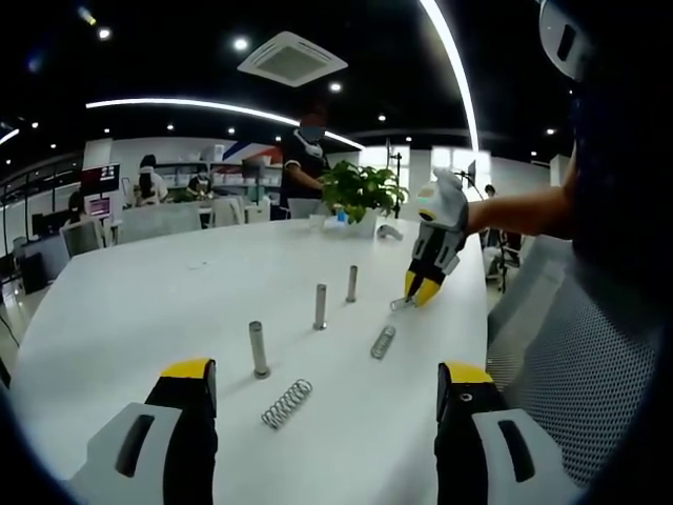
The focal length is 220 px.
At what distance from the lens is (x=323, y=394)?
0.17 metres

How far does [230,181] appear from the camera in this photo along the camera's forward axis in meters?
4.25

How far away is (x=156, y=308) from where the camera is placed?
10.47 inches

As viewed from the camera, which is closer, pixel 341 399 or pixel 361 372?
pixel 341 399

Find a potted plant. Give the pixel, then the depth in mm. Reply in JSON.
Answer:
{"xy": [363, 189], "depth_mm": 856}

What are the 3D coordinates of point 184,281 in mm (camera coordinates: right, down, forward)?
(-304, 40, 381)

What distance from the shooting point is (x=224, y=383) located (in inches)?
6.56

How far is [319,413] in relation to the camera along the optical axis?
151mm

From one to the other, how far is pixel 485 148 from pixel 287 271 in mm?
5252

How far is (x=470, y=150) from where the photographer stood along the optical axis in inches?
150.97

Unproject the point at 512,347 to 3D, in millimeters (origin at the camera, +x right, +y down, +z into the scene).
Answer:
(227, 108, 198)

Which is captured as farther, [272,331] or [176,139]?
[176,139]

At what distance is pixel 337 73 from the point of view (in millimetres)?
2419

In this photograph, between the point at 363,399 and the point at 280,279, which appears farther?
the point at 280,279

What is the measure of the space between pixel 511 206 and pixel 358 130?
526.2 centimetres

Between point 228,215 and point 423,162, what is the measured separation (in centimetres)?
431.5

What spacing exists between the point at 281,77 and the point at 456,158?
12.972 ft

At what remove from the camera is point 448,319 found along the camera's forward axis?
305mm
